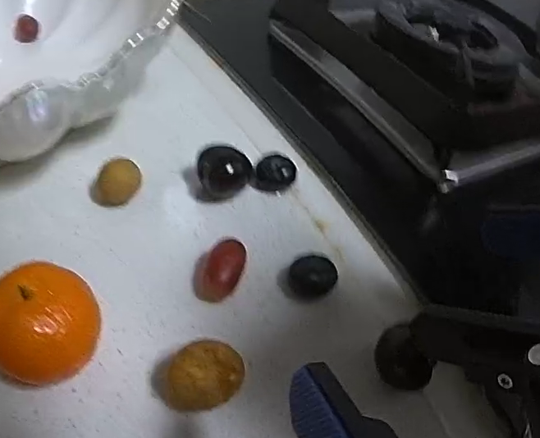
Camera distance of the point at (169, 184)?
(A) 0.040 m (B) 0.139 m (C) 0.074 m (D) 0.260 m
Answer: D
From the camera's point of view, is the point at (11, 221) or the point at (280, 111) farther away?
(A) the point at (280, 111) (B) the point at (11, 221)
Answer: A
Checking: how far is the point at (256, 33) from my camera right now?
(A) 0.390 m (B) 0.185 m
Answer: A
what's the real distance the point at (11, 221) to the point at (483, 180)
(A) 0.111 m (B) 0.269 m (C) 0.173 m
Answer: B
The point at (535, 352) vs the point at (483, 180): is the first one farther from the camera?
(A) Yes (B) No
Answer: B
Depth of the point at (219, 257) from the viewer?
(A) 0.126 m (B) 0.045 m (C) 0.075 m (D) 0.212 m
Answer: D
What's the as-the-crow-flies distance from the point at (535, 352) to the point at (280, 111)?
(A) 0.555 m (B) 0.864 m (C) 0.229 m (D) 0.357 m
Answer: C
